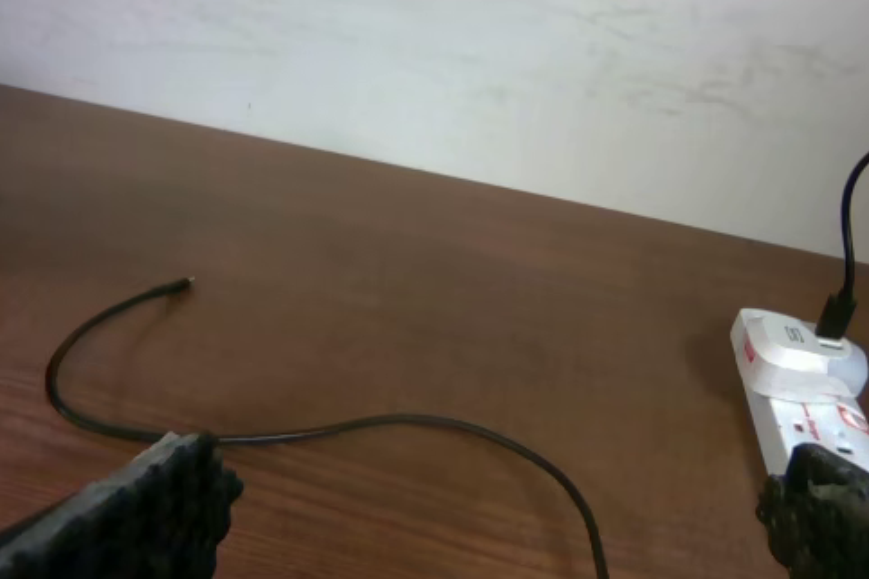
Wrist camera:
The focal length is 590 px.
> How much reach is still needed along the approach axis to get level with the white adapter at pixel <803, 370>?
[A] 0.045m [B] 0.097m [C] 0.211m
[C]
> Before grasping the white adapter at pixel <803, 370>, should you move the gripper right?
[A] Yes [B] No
[A]
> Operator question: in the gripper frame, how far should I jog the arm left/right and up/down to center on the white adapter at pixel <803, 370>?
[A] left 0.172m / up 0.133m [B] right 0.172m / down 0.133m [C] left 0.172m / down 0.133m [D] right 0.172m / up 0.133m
[B]
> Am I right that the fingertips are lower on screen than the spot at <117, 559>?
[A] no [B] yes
[A]
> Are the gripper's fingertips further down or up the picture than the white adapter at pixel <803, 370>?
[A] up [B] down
[B]
